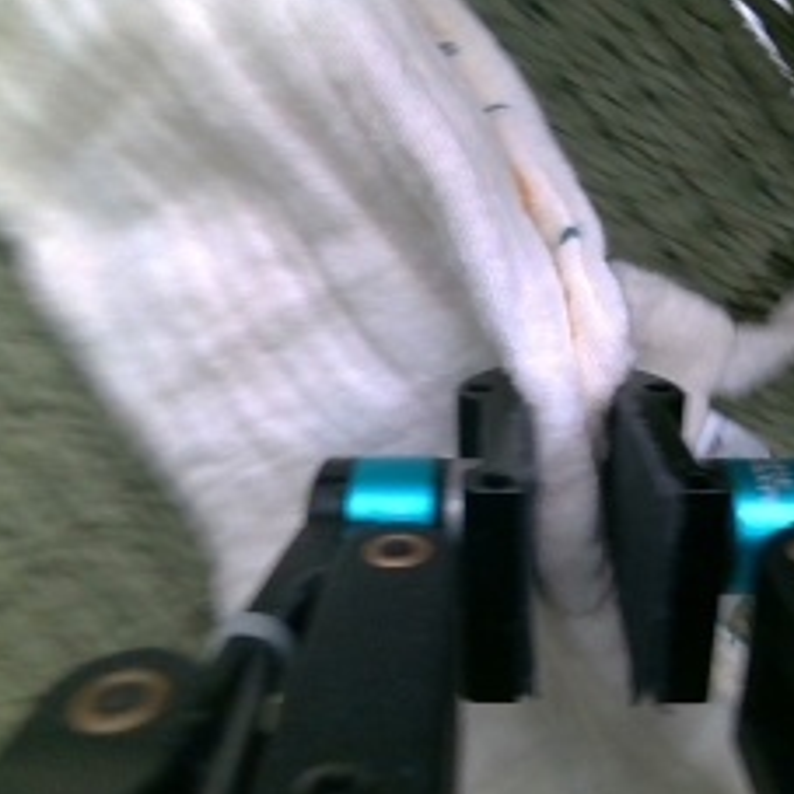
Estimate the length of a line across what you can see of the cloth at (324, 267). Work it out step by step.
Real span: about 8.2 cm
Opposite edges: (180, 496), (478, 27)
Span in the image = sqrt((478 - 180)^2 + (496 - 27)^2) = 556 px
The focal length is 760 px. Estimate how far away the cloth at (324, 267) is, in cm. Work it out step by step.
Depth = focal length * real span / span in the image = 760 * 8.2 / 556 = 11.2 cm
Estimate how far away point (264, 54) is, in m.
0.10
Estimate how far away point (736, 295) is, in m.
0.14
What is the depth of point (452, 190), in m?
0.10
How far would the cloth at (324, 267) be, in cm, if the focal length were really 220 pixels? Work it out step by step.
Depth = focal length * real span / span in the image = 220 * 8.2 / 556 = 3.2 cm
